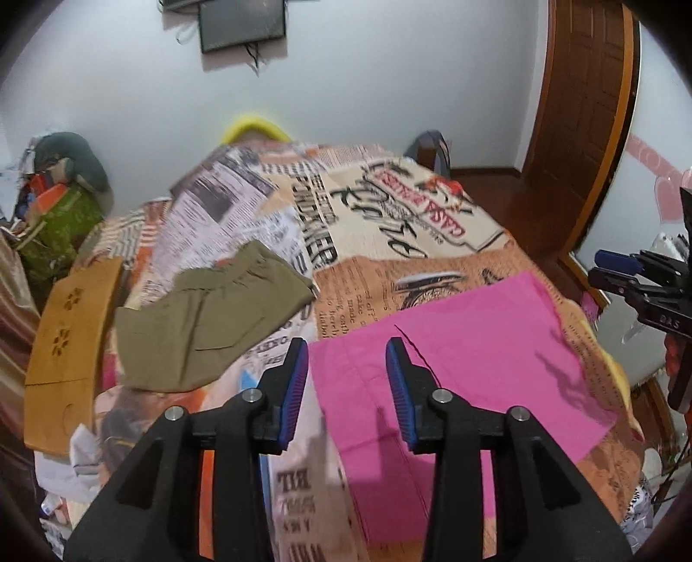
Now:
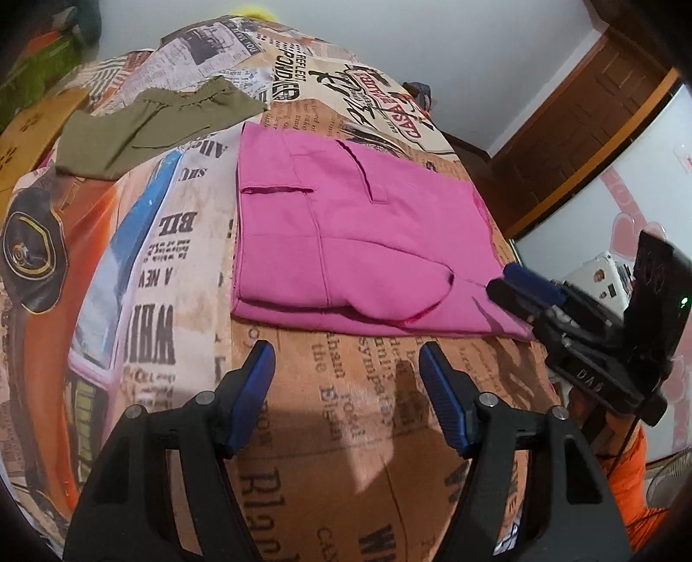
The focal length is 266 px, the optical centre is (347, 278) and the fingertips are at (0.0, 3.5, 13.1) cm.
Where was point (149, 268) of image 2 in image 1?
[288, 519]
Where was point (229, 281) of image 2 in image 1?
[357, 523]
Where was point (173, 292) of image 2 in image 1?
[316, 535]
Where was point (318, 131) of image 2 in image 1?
[376, 311]
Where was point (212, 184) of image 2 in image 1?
[307, 435]
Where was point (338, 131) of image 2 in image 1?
[393, 296]
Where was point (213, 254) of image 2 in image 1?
[337, 508]
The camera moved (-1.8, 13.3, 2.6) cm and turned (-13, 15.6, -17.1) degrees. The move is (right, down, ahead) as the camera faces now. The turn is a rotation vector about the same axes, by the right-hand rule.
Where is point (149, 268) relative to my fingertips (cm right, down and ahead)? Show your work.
Same point in image 1: (288, 519)
Lens distortion: too large to triangulate
Depth ≈ 12.3 cm
Right of the camera ≈ -11.5 cm
Down from the camera ≈ -0.6 cm
Offset = (right, down, depth) − fingertips = (-11.5, -0.6, 12.3) − (0.0, 3.5, 13.1) = (-11.5, -4.1, -0.8) cm
Would the fingertips close on that exact spot? no
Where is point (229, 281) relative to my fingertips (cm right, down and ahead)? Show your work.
Same point in image 1: (357, 523)
Lens distortion: too large to triangulate
Depth ≈ 13.2 cm
Right of the camera ≈ -6.3 cm
Down from the camera ≈ 0.2 cm
Offset = (right, down, depth) − fingertips = (-6.3, 0.2, 13.2) − (0.0, 3.5, 13.1) = (-6.3, -3.3, 0.1) cm
Would the fingertips close on that exact spot? no
